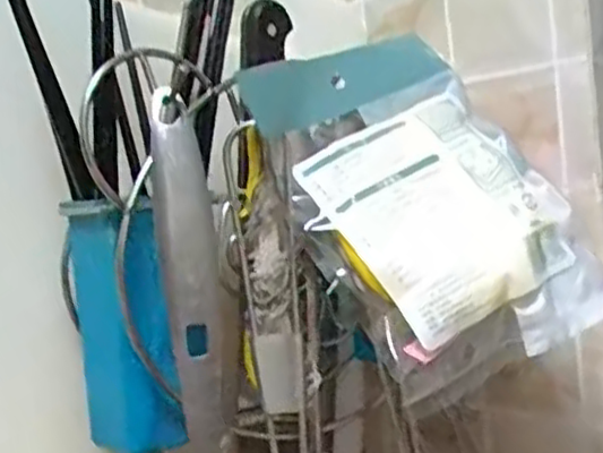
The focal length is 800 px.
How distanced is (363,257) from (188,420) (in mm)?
111

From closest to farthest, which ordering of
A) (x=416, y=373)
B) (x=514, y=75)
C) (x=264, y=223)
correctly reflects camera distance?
(x=416, y=373) < (x=264, y=223) < (x=514, y=75)

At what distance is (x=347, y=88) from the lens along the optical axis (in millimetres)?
425

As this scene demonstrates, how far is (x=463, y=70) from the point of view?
0.532 m

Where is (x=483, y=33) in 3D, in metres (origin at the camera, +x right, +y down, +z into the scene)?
(0.118, -0.125, 0.523)

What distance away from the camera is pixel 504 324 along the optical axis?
374 millimetres

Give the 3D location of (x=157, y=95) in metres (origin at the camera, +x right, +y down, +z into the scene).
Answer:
(-0.065, -0.059, 0.361)

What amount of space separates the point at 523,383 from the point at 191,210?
0.288m

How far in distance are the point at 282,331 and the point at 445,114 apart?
139 mm

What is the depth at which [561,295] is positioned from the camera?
0.389 meters

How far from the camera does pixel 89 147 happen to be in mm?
364

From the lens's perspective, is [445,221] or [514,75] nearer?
[445,221]

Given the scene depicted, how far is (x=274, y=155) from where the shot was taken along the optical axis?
0.383 metres

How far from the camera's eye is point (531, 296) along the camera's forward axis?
0.381 meters

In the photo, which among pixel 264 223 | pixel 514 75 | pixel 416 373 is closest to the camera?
pixel 416 373

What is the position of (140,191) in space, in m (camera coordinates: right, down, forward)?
(-0.073, -0.016, 0.361)

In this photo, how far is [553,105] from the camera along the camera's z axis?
0.490m

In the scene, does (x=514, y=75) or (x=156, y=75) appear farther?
(x=514, y=75)

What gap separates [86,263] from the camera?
385 mm

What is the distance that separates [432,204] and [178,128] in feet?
0.410

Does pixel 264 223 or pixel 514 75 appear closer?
pixel 264 223

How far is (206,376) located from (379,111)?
164 mm
